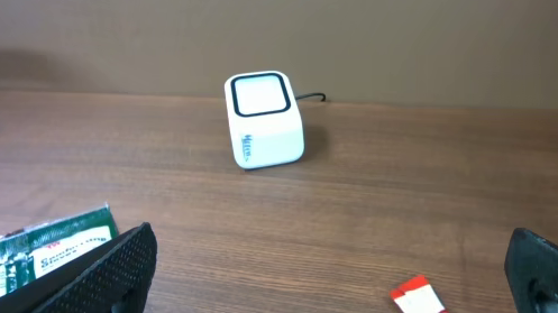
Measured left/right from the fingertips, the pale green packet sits 27 cm to the left.
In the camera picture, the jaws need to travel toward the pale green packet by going down.
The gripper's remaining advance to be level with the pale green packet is 17 cm.
